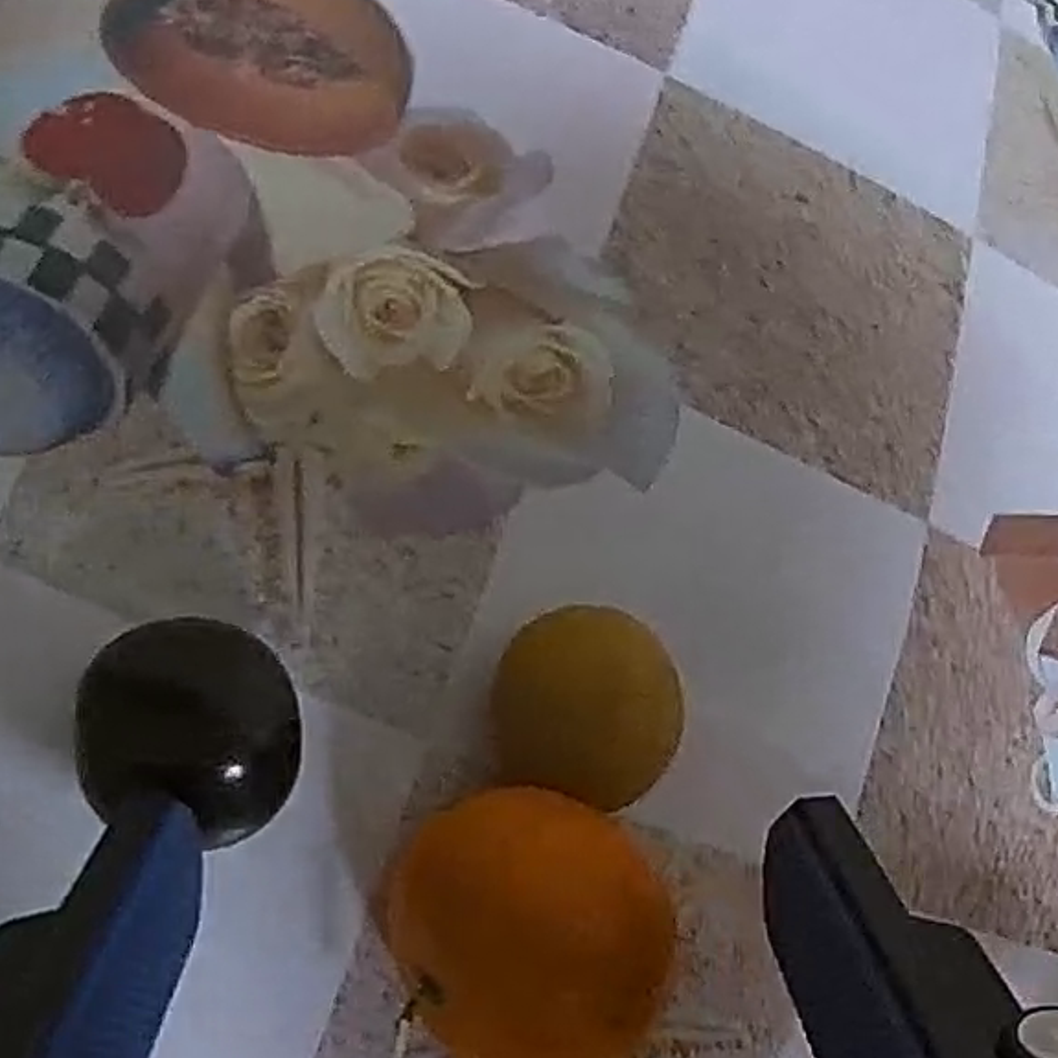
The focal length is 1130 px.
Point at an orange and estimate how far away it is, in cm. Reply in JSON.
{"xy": [529, 924], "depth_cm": 11.9}
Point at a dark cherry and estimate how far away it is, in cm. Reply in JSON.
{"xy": [181, 709], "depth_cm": 12.6}
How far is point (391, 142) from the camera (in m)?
0.17
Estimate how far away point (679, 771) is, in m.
0.16
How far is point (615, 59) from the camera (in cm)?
18.5
